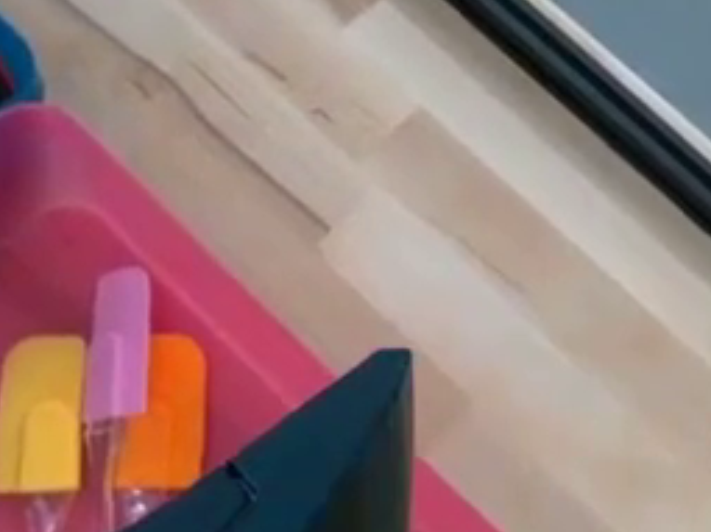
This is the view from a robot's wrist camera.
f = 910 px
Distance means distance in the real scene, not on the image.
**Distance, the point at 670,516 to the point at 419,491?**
118 millimeters or so.

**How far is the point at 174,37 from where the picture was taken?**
433 millimeters or so.

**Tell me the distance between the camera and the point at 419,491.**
About 345 millimeters from the camera.

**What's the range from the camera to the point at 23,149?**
Its depth is about 363 millimeters.

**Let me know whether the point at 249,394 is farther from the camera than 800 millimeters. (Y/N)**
N

